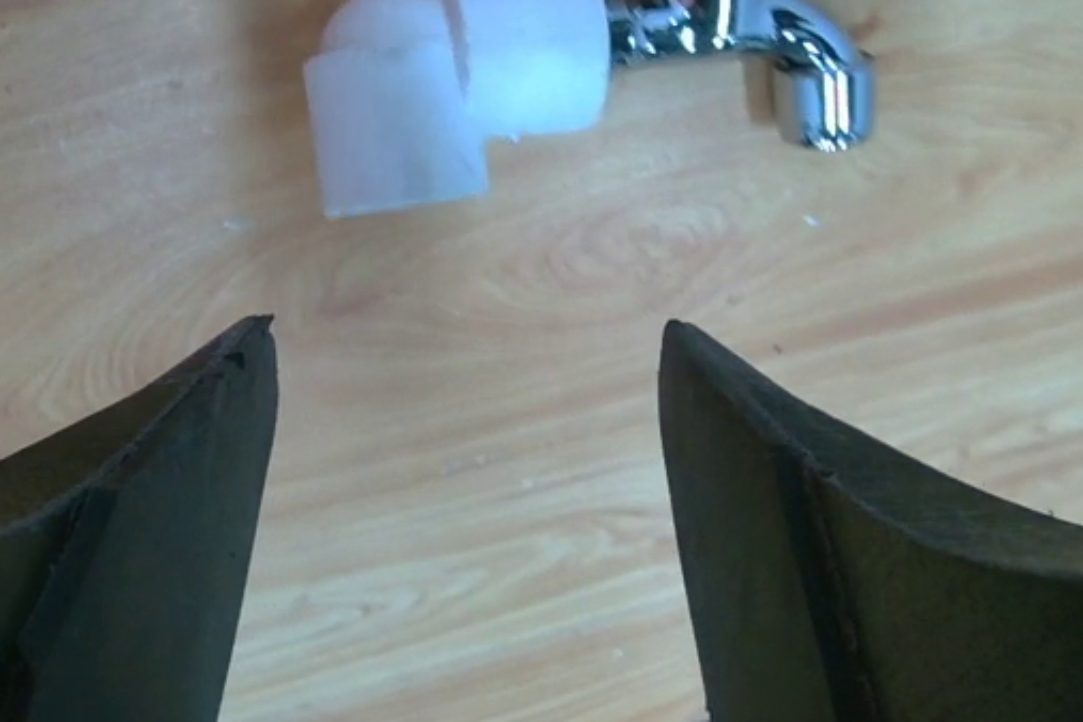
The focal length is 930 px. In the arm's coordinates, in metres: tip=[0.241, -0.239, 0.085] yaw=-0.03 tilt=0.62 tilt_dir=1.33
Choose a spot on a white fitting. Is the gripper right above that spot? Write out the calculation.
White fitting: at (462, 63)
Spot straight below the gripper: (420, 208)
Gap right in the image ≈ 0.004 m
Gap up in the image ≈ 0.039 m
Image right, in the arm's axes = (cos(yaw), sin(yaw)) = (cos(-0.03), sin(-0.03)) = (1.000, -0.030)
Image up, in the arm's axes = (-sin(yaw), cos(yaw)) = (0.030, 1.000)
Move = gap right × image right + gap up × image up = 0.004 × (1.000, -0.030) + 0.039 × (0.030, 1.000) = (0.005, 0.039) m
Target = tip + move = (0.241, -0.239) + (0.005, 0.039) = (0.246, -0.200) m
Length of the move = √(0.005² + 0.039²) = 0.039 m
Lined up (within 0.02 m)? 0.039 ≥ 0.02, so no
